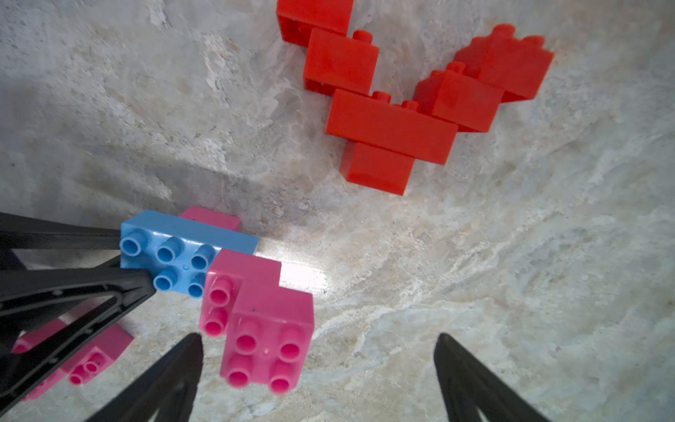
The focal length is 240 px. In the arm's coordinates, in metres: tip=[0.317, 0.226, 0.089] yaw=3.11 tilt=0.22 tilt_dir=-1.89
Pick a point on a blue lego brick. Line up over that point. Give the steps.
Blue lego brick: pixel (169, 245)
Going straight down, the gripper lands at: (318, 258)
Gap right in the image ≈ -0.074 m
Gap up in the image ≈ 0.029 m
Image right, in the arm's axes = (cos(yaw), sin(yaw)) = (cos(3.11), sin(3.11)) = (-1.000, 0.032)
Image up, in the arm's axes = (-sin(yaw), cos(yaw)) = (-0.032, -1.000)
Move = gap right × image right + gap up × image up = -0.074 × (-1.000, 0.032) + 0.029 × (-0.032, -1.000) = (0.073, -0.031) m
Target = tip + move = (0.317, 0.226) + (0.073, -0.031) = (0.390, 0.195) m
Distance to move = √(0.073² + (-0.031)²) = 0.079 m
Lined up already (within 0.02 m)? 0.079 ≥ 0.02, so no
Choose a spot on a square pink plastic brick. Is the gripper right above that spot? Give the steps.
Square pink plastic brick: pixel (270, 330)
Going straight down, the gripper lands at: (318, 258)
Gap right in the image ≈ -0.021 m
Gap up in the image ≈ 0.010 m, after correcting for the viewing angle (in raw pixels, the point is below the landing spot)
Image right, in the arm's axes = (cos(yaw), sin(yaw)) = (cos(3.11), sin(3.11)) = (-1.000, 0.032)
Image up, in the arm's axes = (-sin(yaw), cos(yaw)) = (-0.032, -1.000)
Move = gap right × image right + gap up × image up = -0.021 × (-1.000, 0.032) + 0.010 × (-0.032, -1.000) = (0.021, -0.011) m
Target = tip + move = (0.317, 0.226) + (0.021, -0.011) = (0.338, 0.215) m
Distance to move = √(0.021² + (-0.011)²) = 0.024 m
Lined up (within 0.02 m)? 0.024 ≥ 0.02, so no
